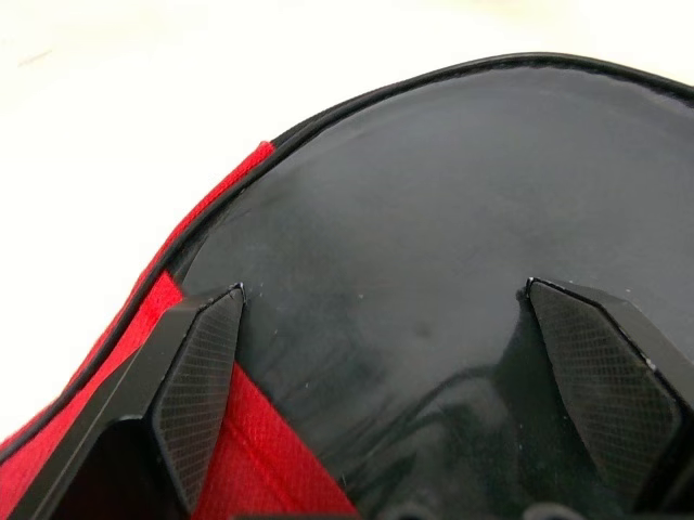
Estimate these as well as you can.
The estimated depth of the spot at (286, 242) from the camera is 11.3 cm.
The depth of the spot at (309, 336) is 10.1 cm.
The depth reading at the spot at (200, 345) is 7.4 cm.
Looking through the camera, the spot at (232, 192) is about 11.7 cm away.
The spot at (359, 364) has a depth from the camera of 9.7 cm.
